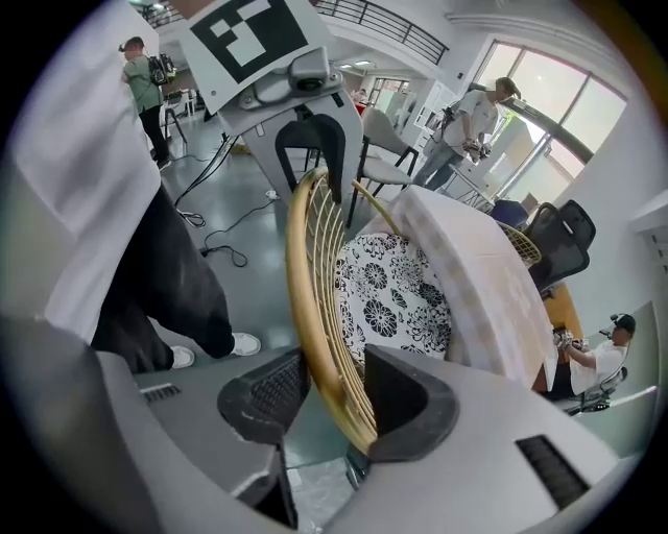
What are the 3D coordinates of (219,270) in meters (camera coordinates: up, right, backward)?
(-0.012, -0.679, -0.781)

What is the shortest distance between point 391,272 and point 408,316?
5.36 inches

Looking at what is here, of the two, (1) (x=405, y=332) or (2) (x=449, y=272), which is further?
(1) (x=405, y=332)

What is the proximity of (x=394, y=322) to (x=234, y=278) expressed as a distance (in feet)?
2.732

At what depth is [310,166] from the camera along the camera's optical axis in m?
1.506

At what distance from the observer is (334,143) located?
12.6 centimetres

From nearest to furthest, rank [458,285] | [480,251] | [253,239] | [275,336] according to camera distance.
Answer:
[458,285] → [480,251] → [275,336] → [253,239]

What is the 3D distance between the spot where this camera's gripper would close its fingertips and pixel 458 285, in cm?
31.6

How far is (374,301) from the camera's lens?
0.393m

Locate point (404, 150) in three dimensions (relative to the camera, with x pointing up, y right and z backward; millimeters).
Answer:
(921, 522, -1001)

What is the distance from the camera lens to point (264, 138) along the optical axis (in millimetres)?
102

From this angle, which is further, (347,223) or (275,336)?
(347,223)

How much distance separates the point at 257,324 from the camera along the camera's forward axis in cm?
70.8

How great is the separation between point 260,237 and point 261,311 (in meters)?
0.490

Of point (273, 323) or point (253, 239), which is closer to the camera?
point (273, 323)

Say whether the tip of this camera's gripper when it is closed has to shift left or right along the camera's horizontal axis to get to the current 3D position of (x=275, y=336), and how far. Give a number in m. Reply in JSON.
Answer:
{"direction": "left", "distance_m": 0.299}

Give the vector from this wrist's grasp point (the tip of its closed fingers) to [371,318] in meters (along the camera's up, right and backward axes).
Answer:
(-0.068, 0.087, -0.256)

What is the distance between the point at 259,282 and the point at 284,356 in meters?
0.840

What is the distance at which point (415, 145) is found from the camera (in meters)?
2.792

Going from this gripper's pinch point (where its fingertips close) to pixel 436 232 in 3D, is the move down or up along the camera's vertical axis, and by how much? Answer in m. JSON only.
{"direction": "up", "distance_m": 0.141}

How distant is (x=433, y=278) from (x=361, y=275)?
23.5 cm

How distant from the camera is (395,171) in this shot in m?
1.017

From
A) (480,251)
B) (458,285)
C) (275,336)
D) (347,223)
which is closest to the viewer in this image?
(458,285)

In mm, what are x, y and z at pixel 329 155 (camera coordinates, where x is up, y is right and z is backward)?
(116, -8, -141)

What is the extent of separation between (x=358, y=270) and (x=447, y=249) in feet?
0.731

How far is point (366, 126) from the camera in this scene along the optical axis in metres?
0.843

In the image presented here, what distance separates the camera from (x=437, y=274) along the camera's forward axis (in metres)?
0.337
